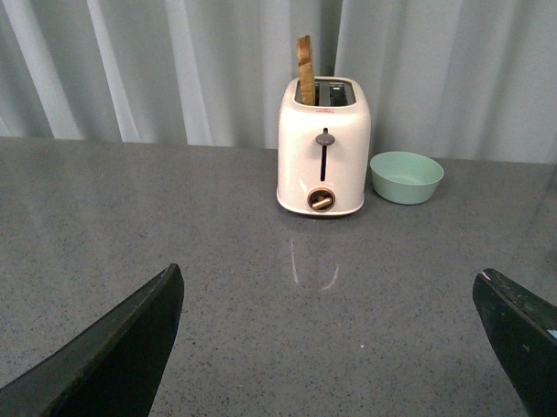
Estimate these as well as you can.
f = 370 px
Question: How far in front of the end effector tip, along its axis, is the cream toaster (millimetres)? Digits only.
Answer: 362

